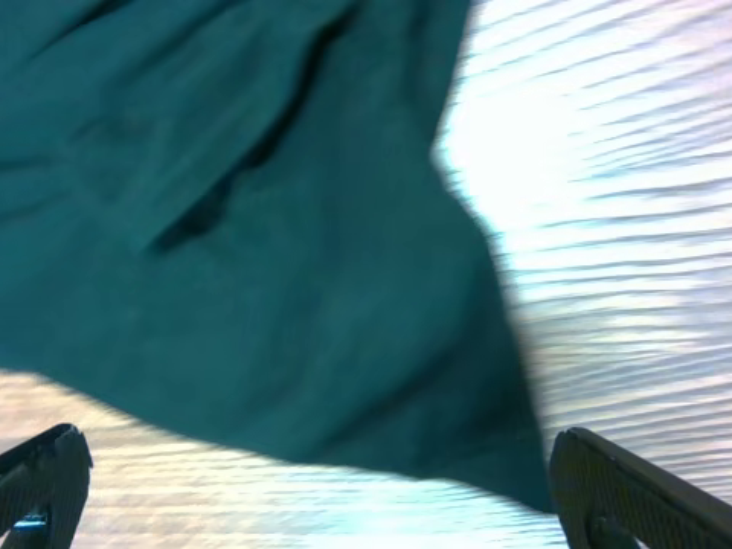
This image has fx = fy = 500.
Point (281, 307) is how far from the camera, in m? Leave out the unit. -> 0.21
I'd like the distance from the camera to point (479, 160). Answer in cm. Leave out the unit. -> 21
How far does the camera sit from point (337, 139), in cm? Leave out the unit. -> 21
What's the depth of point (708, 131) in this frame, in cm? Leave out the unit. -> 20
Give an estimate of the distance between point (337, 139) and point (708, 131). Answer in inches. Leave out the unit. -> 5
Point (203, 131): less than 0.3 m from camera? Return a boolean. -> True
